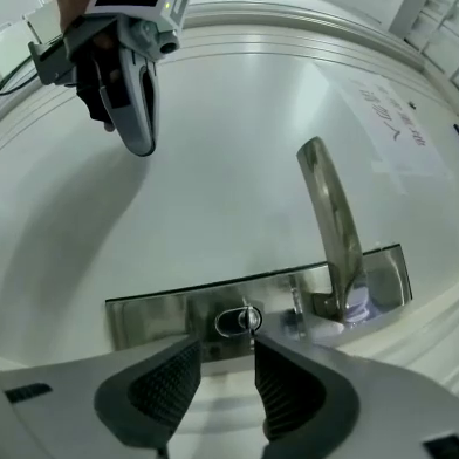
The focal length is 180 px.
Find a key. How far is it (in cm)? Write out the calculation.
Position in the image: (240, 321)
Edge pixels: (215, 329), (261, 315)
Span in pixels = √((261 − 215)² + (329 − 315)²) = 48 px
Physical span ≈ 4.1 cm
Distance = focal length × physical span ÷ span in pixels = 180 × 4.1 ÷ 48 = 15.4 cm
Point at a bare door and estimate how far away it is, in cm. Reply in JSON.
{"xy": [72, 227], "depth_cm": 17.3}
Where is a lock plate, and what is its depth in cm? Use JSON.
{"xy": [155, 313], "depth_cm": 15.0}
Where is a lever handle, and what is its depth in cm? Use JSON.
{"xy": [328, 223], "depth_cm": 10.6}
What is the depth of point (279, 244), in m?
0.167
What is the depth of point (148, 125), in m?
0.144
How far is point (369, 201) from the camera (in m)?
0.174
